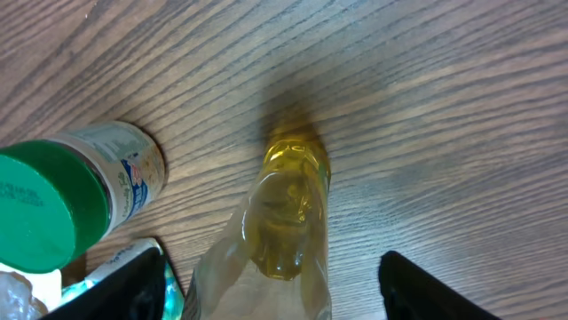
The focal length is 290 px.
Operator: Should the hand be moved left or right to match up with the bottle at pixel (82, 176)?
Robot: My answer: left.
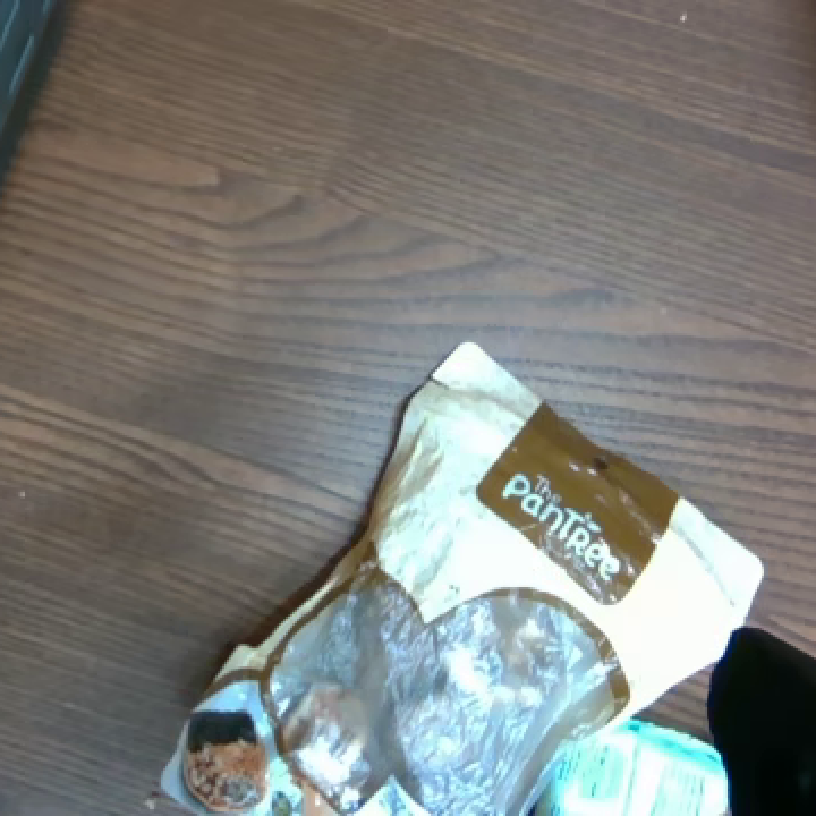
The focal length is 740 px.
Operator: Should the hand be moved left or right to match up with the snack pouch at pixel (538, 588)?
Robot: My answer: right.
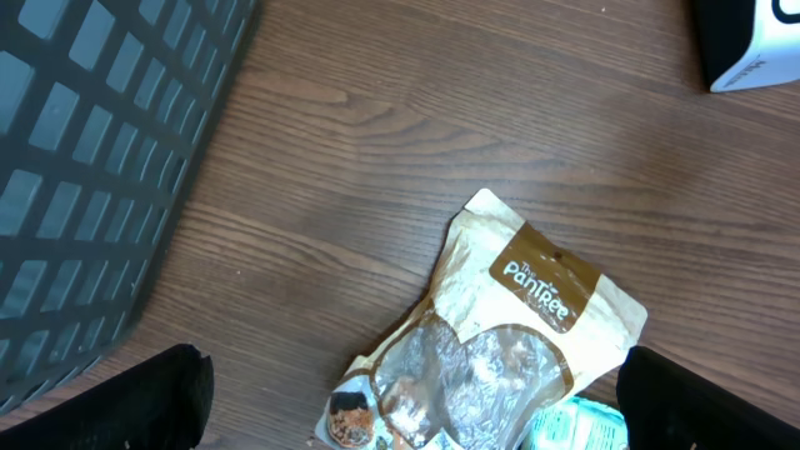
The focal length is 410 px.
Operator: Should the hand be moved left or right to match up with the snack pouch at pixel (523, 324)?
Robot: My answer: right.
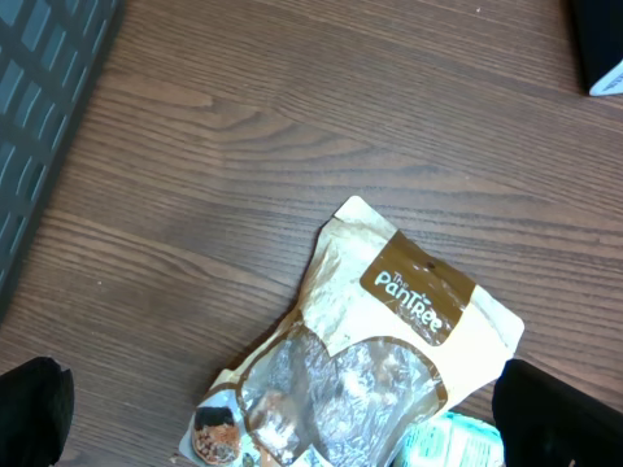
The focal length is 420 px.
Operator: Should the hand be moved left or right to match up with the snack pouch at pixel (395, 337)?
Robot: My answer: right.
